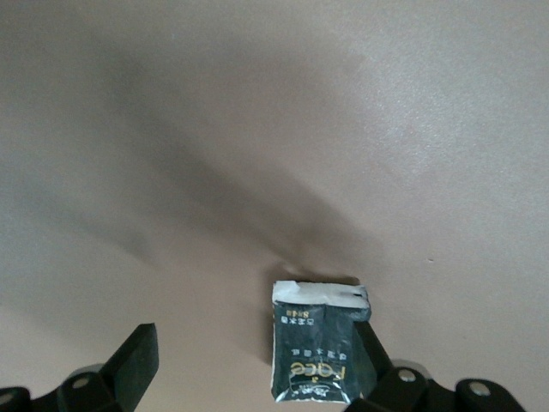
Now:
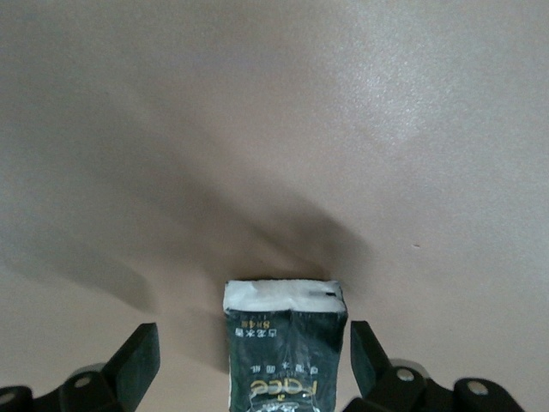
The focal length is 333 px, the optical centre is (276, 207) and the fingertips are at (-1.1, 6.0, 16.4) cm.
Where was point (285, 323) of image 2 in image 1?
[320, 315]
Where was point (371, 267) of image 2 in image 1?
[392, 276]
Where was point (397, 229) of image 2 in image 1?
[414, 245]
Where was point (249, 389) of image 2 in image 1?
[289, 369]
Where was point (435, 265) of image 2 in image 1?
[447, 277]
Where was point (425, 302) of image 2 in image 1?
[439, 309]
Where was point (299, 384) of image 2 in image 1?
[330, 369]
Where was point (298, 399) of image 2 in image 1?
[329, 382]
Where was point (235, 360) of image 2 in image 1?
[279, 343]
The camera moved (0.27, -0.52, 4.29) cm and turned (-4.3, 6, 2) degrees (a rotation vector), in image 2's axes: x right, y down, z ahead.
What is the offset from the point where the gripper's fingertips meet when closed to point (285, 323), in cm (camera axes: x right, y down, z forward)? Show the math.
Same point in image 1: (320, 315)
Lens distortion: small
Corrected for the turn = (320, 315) rotated by (4.3, -6, -2) degrees = (288, 286)
Disparity in y = 286 − 323 = -37 px
Pixels from centre = 286 − 207 = 79 px
Depth = (focal length × move down − pixels from centre × move ahead) / disparity = (333 × (-0.52) − 79 × 4.29) / (-37) = (-173.16 − 338.91) / (-37) = -512.07 / (-37) = 13.8 cm
Right of the camera = (x − centre x) × depth / focal length = (285 − 276) × 13.8 / 333 = 0.4 cm
Down from the camera = (y − centre y) × depth / focal length = (323 − 207) × 13.8 / 333 = 4.8 cm
Offset = (right, down, depth) − fingertips = (0.4, 4.8, 13.8) − (-1.1, 6.0, 16.4) = (1.5, -1.2, -2.6) cm
Between the fingers? maybe
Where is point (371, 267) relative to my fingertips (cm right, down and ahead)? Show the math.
Same point in image 1: (392, 276)
Lens distortion: small
Corrected for the turn = (392, 276) rotated by (4.3, -6, -2) degrees = (355, 245)
Disparity in y = 245 − 267 = -22 px
Pixels from centre = 245 − 207 = 38 px
Depth = (focal length × move down − pixels from centre × move ahead) / disparity = (333 × (-0.52) − 38 × 4.29) / (-22) = (-173.16 − 163.02) / (-22) = -336.18 / (-22) = 15.3 cm
Right of the camera = (x − centre x) × depth / focal length = (371 − 276) × 15.3 / 333 = 4.4 cm
Down from the camera = (y − centre y) × depth / focal length = (267 − 207) × 15.3 / 333 = 2.8 cm
Offset = (right, down, depth) − fingertips = (4.4, 2.8, 15.3) − (-1.1, 6.0, 16.4) = (5.5, -3.2, -1.1) cm
Between the fingers? no
